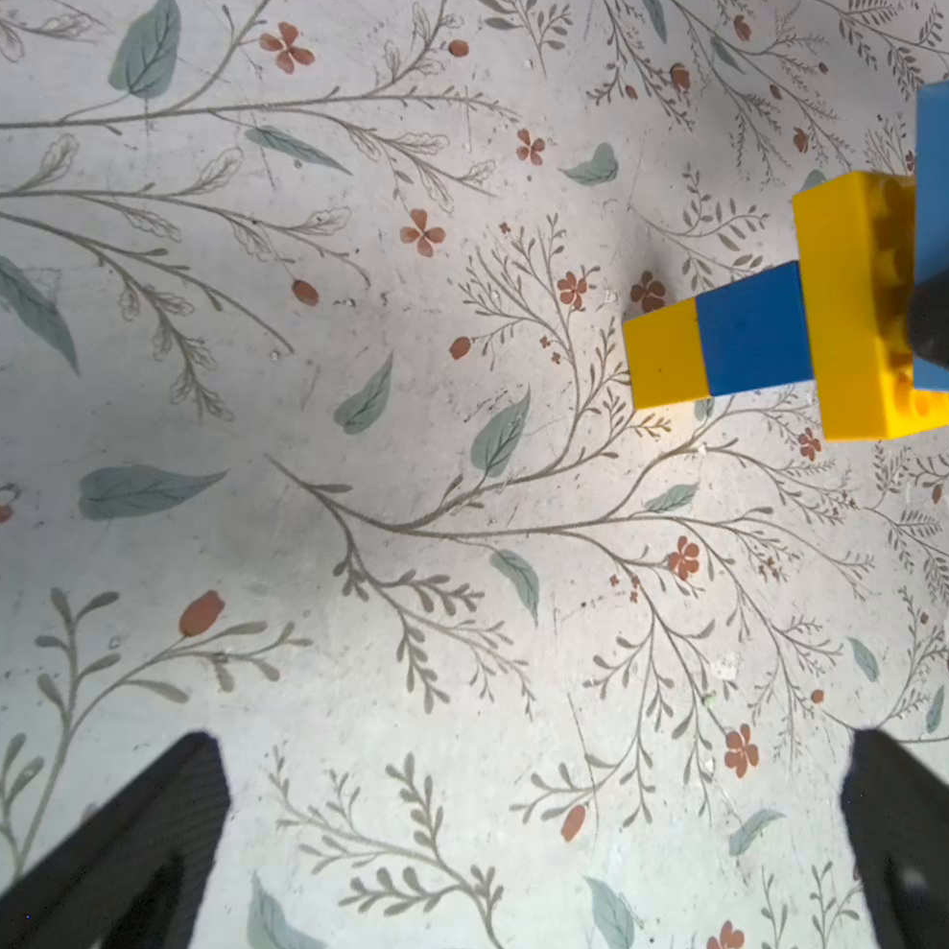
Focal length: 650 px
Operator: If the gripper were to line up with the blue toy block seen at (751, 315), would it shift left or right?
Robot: right
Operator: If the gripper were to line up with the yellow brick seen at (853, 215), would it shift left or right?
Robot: right
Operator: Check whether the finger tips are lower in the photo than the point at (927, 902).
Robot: no
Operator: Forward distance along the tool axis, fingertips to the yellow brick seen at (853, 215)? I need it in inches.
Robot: 3.2 in
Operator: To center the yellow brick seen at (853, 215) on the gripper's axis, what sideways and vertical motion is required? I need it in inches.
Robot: 2.8 in to the right, 2.3 in up
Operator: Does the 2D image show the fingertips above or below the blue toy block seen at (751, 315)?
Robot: below
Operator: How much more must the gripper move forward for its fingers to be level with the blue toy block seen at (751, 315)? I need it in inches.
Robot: 4.4 in
